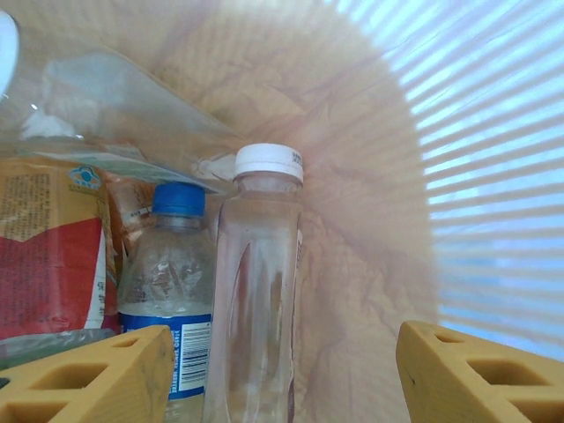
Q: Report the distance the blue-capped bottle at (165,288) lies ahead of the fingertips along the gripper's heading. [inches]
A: About 3 in.
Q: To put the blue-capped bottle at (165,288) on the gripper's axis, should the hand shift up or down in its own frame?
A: Down.
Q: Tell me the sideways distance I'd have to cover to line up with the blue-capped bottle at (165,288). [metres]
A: Left by 0.06 m.
